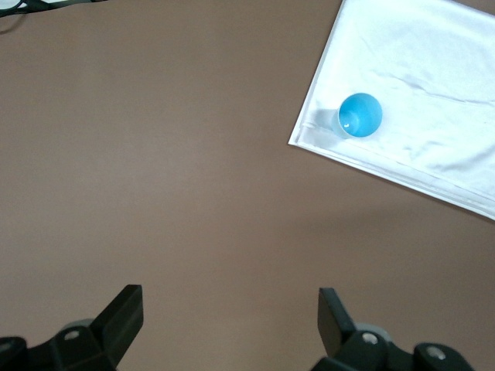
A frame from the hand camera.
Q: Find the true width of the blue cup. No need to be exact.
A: Around 0.08 m, I'd say.
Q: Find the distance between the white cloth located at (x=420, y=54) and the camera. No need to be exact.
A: 0.57 m or so.
